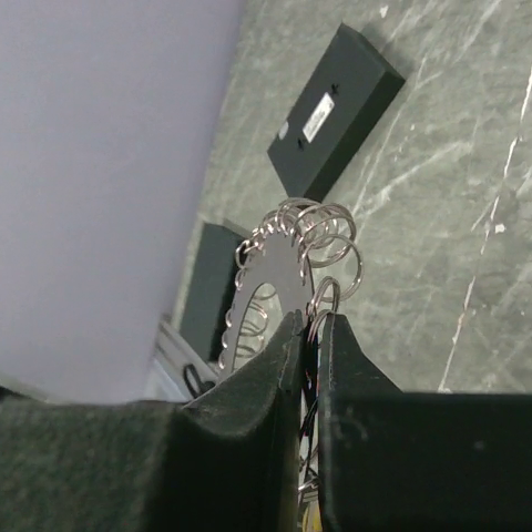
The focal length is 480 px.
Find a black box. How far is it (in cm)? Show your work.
Position in the image: (355, 83)
Edges: (284, 187), (375, 49)
Size in the image = sqrt((375 - 284)**2 + (187 - 49)**2) = 165 px
Actual size ~ 15.9 cm
Distance = focal length * actual size / size in the image = 480 * 15.9 / 165 = 46.3 cm
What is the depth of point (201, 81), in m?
0.712
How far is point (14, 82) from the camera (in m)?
0.576
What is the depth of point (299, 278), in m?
0.170
